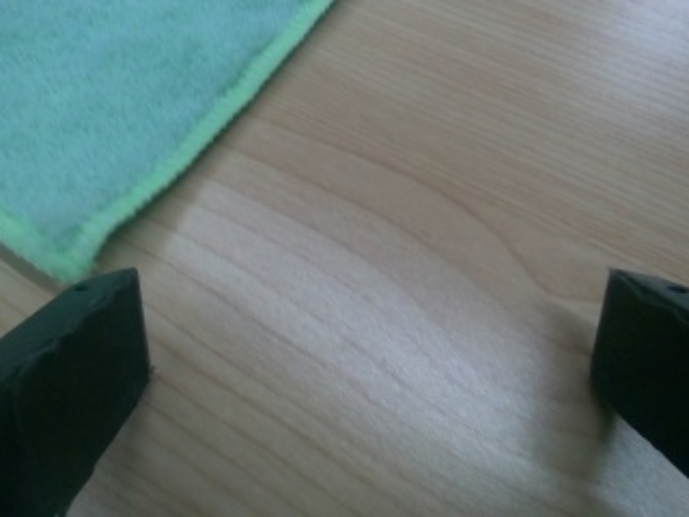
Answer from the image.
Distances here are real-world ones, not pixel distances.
How much is the distance from the spot at x=156, y=474 to the spot at x=472, y=496? Reply in plain English.
The Euclidean distance from the spot at x=156, y=474 to the spot at x=472, y=496 measures 6 centimeters.
How far into the scene is the spot at x=371, y=48, counting from the camera? Reply in plain English.
From the lens, the spot at x=371, y=48 is about 14 centimeters away.
Find the distance between the spot at x=304, y=63 and the spot at x=371, y=48. Reply in plain English.
The real-world distance between the spot at x=304, y=63 and the spot at x=371, y=48 is approximately 2 centimeters.
